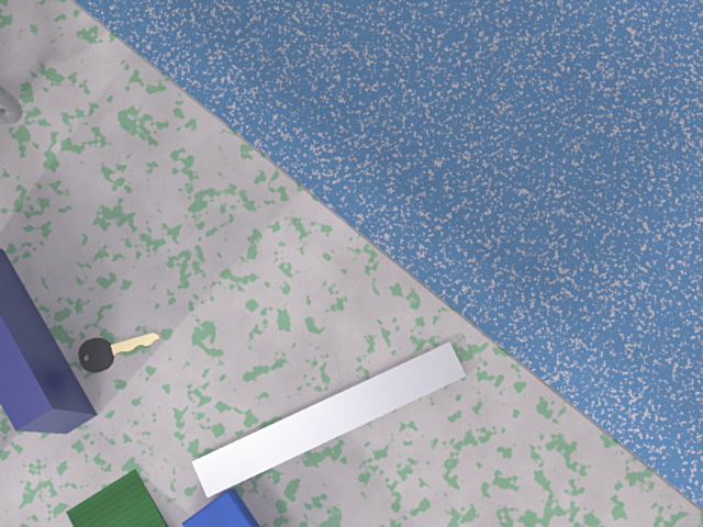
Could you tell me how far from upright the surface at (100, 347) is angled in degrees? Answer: Roughly 90°
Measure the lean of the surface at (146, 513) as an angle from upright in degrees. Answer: Roughly 82°
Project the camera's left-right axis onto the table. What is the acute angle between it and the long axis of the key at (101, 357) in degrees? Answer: Roughly 16°
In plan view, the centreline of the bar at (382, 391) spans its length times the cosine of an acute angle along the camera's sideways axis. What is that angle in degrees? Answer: Roughly 25°
